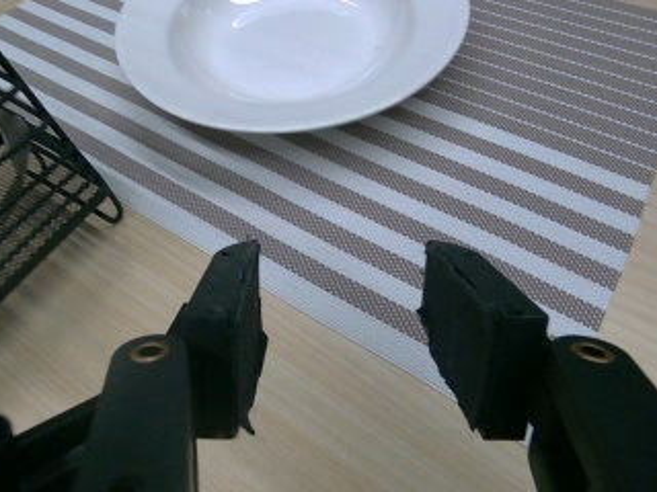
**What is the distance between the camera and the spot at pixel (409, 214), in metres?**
0.231

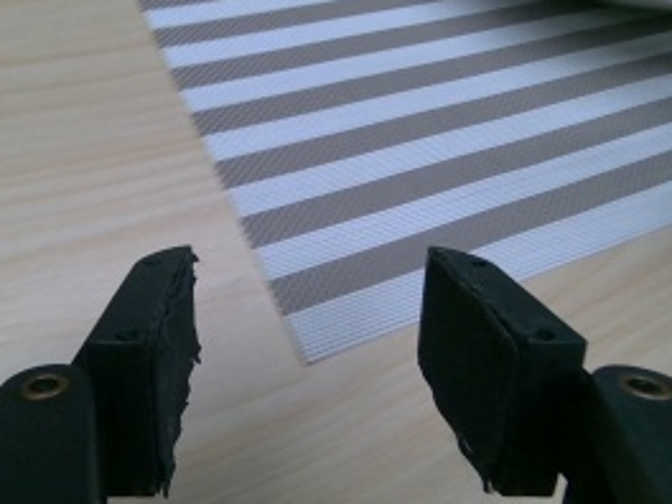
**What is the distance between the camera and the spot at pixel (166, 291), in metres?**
0.085

